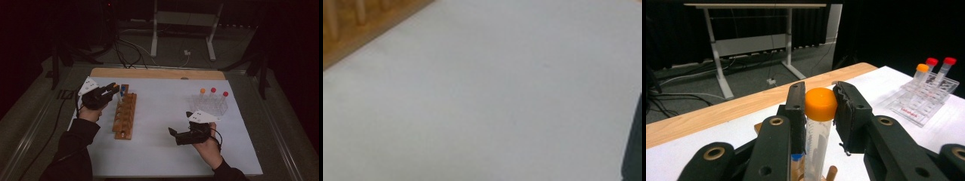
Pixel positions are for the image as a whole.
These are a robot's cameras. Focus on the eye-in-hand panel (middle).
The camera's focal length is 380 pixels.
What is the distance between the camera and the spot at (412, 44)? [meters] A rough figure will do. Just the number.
0.34
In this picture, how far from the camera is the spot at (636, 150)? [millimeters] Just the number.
93
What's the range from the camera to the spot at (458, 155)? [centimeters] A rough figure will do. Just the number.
27
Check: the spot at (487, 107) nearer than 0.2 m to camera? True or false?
False.
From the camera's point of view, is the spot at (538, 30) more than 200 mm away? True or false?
True.
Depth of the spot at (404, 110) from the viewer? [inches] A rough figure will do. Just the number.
11
